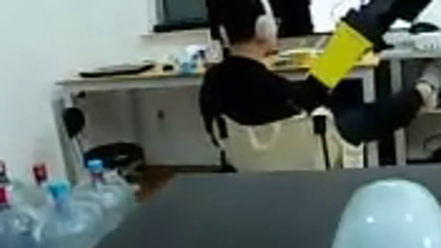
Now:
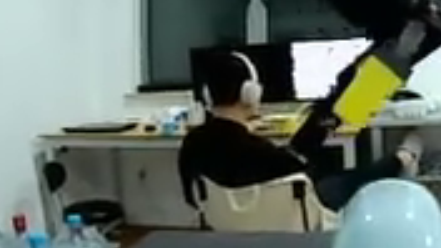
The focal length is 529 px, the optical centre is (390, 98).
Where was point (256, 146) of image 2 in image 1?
[275, 83]
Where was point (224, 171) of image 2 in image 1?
[243, 111]
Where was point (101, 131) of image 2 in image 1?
[118, 74]
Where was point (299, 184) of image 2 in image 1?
[320, 118]
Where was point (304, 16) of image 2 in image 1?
out of view
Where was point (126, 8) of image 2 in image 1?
out of view
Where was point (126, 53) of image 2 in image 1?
out of view
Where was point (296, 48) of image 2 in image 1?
out of view
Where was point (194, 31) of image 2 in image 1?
out of view
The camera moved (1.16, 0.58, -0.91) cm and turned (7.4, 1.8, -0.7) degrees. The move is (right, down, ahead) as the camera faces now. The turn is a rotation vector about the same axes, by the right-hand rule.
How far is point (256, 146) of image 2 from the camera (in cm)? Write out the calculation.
Match in image 1: (275, 83)
Lens distortion: small
With the camera's turn undone = (275, 83) rotated by (-7.4, -1.8, 0.7) degrees = (257, 150)
Disparity in y = 150 - 146 = 4 px, too small to triangulate
Depth by eye ~ 171.2 cm
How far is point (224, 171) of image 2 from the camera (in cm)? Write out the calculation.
Match in image 1: (243, 111)
Lens distortion: too large to triangulate
Depth by eye ~ 165.9 cm
